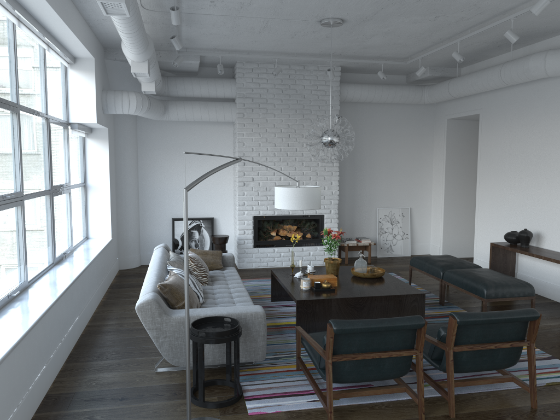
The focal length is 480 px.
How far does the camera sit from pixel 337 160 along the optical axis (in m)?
5.36

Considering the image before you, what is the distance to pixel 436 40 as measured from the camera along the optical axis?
241 inches

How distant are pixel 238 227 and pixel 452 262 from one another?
10.7ft

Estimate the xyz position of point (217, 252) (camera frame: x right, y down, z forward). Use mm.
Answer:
(-764, 522, 5972)

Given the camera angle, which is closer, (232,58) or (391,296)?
(391,296)

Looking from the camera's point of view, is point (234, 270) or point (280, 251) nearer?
point (234, 270)

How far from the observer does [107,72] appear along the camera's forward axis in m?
6.84

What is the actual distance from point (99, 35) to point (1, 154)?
20948 millimetres

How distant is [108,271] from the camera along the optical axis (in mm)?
6602

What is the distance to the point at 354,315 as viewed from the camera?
4.66 meters

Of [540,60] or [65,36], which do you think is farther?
[540,60]

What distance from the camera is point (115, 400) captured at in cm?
345

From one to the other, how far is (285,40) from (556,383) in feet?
15.4

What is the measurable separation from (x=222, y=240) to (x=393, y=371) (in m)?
4.40

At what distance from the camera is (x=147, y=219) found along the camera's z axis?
7.93 metres

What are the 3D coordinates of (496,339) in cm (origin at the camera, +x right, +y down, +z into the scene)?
(149, 89, 333)

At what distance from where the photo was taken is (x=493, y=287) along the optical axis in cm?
493

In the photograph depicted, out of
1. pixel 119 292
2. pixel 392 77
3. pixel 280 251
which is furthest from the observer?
pixel 392 77

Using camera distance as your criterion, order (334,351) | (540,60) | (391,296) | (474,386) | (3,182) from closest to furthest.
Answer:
(334,351) < (474,386) < (391,296) < (540,60) < (3,182)

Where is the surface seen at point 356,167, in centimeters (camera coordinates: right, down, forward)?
(135, -76, 855)

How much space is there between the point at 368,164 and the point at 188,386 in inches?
253

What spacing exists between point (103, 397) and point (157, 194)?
15.7 ft

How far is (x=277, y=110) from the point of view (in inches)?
298
